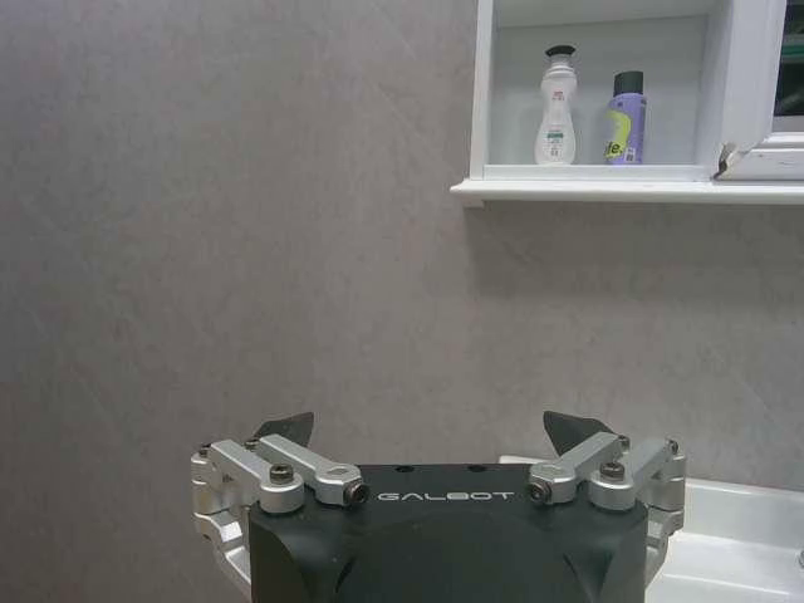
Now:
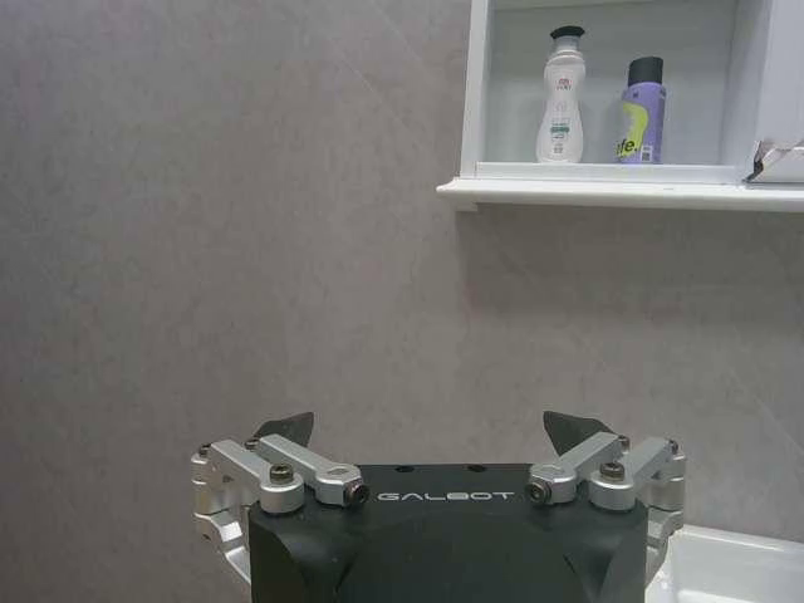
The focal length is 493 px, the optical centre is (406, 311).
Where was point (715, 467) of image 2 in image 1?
[694, 426]
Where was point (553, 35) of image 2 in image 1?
[548, 53]
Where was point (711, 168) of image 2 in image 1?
[685, 168]
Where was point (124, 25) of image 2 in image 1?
[157, 42]
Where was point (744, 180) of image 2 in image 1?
[711, 177]
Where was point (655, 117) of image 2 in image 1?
[637, 123]
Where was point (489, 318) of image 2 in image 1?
[495, 301]
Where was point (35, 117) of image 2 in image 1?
[75, 127]
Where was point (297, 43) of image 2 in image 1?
[318, 58]
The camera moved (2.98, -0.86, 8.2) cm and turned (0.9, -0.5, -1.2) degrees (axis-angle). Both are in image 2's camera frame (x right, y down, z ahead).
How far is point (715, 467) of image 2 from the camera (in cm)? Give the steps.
Match in image 1: (694, 426)
Lens distortion: small
With the camera's turn undone = (694, 426) rotated by (-0.9, 0.5, 1.2) degrees = (698, 441)
Parallax in y = 441 - 467 = -26 px
Pixels from centre = 441 - 311 = 130 px
Depth = (focal length · move down - pixels from centre · move ahead) / parallax = (493 · (-0.86) - 130 · 8.2) / (-26) = (-423.98 - 1066) / (-26) = -1489.98 / (-26) = 57.3 cm
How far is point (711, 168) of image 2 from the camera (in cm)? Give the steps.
Match in image 1: (685, 168)
Lens distortion: small
With the camera's turn undone = (685, 168) rotated by (-0.9, 0.5, 1.2) degrees = (692, 182)
Parallax in x = 692 - 711 = -19 px
Pixels from centre = 692 - 406 = 286 px
Depth = (focal length · move right - pixels from centre · move ahead) / parallax = (493 · 2.98 - 286 · 8.2) / (-19) = (1469.14 - 2345.2) / (-19) = -876.06 / (-19) = 46.1 cm
